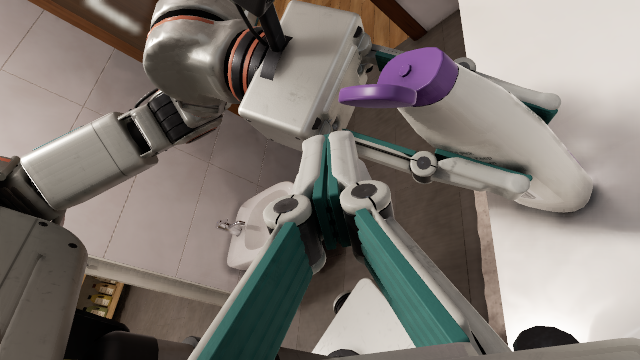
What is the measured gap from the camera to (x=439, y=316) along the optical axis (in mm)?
76

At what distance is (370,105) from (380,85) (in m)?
0.028

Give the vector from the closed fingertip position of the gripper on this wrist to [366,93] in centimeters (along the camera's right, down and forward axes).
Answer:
(1.7, -3.7, 0.9)

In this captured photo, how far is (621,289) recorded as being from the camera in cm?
23.9

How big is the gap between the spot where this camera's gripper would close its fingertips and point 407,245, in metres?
0.073

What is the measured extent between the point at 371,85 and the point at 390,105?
0.80 inches

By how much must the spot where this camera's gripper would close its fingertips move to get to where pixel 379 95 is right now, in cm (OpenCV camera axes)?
(2.2, -3.5, 0.5)

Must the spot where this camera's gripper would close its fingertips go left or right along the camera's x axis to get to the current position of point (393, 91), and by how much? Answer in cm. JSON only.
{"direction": "right", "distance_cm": 2.9}

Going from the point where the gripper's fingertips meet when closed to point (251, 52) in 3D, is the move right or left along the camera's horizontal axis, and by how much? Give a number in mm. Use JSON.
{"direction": "left", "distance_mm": 56}

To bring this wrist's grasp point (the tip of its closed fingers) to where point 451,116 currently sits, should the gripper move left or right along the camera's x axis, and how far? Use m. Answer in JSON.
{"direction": "right", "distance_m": 0.066}

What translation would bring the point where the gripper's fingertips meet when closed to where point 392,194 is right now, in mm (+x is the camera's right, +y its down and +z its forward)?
(317, 69, 1495)

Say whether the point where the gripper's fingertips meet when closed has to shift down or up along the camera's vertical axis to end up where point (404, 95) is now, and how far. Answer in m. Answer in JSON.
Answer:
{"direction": "up", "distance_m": 0.035}

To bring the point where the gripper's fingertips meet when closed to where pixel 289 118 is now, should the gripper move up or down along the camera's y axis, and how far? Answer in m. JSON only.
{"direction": "up", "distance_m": 0.037}

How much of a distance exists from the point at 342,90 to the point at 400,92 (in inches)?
1.42

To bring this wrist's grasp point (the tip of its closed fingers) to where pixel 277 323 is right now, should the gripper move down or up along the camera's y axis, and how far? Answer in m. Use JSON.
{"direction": "down", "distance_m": 0.045}

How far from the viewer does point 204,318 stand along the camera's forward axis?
2651mm

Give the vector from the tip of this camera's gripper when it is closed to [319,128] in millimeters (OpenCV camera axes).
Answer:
(-6, -32, 93)

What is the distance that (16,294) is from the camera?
42.6cm

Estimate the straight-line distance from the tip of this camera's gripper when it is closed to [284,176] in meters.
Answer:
2.082

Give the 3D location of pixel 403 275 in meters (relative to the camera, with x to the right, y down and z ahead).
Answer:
(0.020, 0.023, 0.088)
